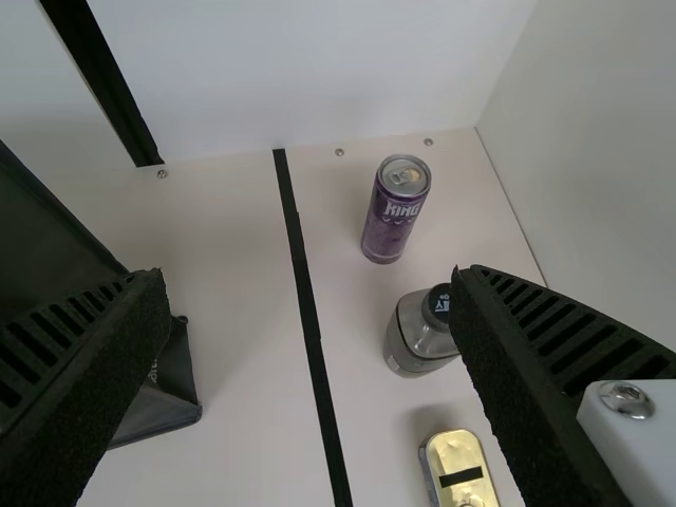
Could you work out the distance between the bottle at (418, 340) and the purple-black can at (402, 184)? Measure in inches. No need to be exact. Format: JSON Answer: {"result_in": 6}
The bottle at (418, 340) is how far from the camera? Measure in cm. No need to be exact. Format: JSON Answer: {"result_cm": 36}
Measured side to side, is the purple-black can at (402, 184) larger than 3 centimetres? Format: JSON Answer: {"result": true}
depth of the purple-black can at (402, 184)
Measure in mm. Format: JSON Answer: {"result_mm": 412}
